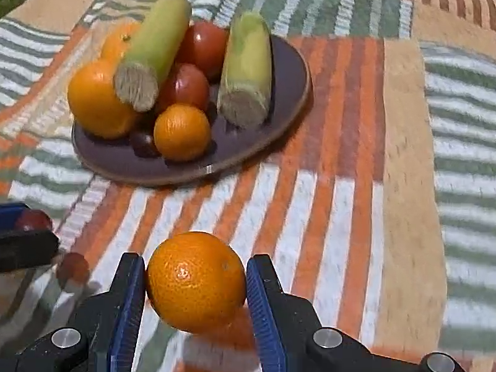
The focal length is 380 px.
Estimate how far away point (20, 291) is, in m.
0.204
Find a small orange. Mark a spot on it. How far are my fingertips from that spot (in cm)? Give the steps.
Where the fingertips would meet: pixel (195, 279), depth ≈ 12.9 cm
Small orange: pixel (195, 281), depth ≈ 11.0 cm
Forward = object depth − fingertip depth = 11.0 − 12.9 = -1.9 cm
Right of the fingertips ≈ 0.0 cm
Down from the fingertips ≈ -0.5 cm
Straight-line distance = √(forward² + right² + down²) = √((-1.9)² + 0.0² + (-0.5)²) = 2.0 cm
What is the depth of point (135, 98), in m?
0.243
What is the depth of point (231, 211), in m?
0.214
